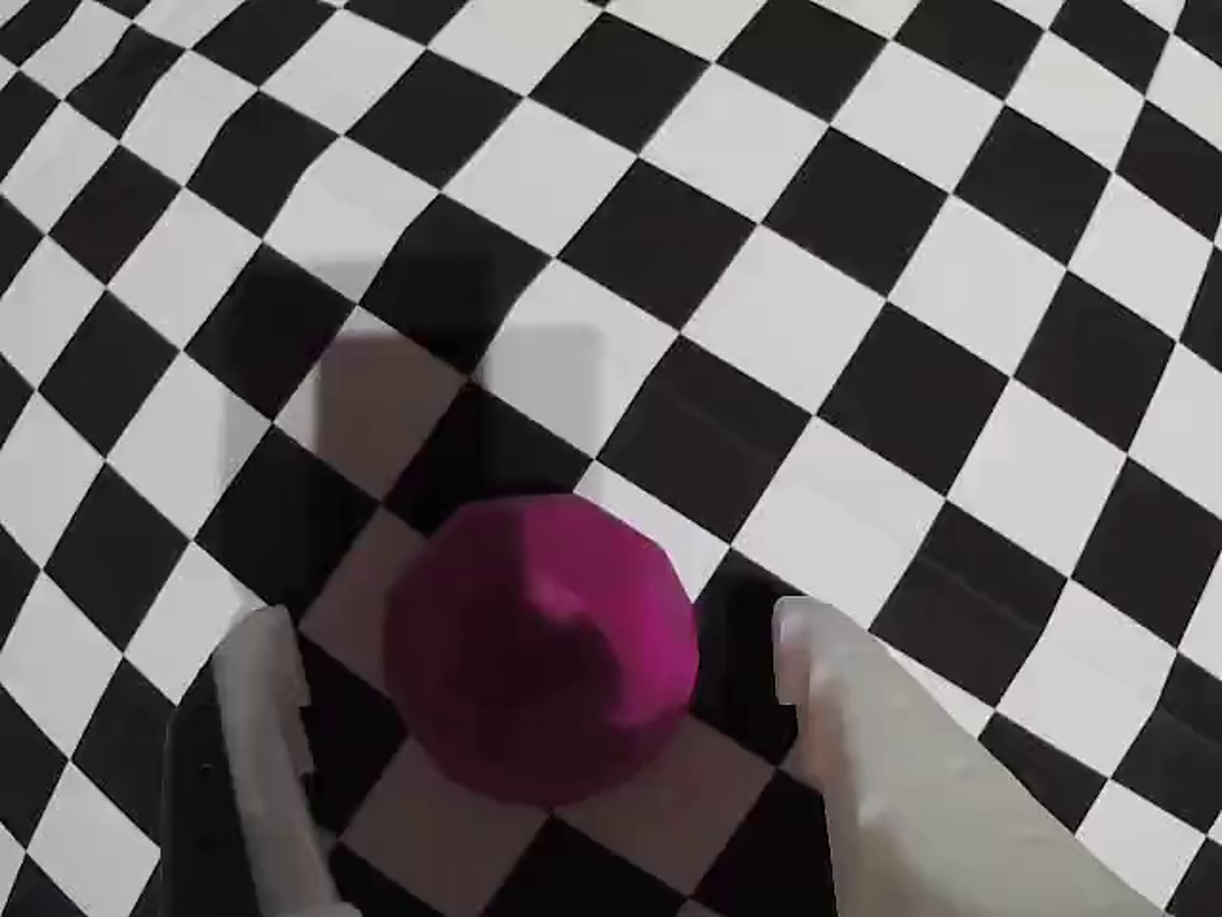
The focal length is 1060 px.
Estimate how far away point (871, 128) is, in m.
0.145
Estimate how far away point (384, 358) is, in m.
0.136
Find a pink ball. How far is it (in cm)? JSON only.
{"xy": [541, 625], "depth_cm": 9.8}
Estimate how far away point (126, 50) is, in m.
0.150
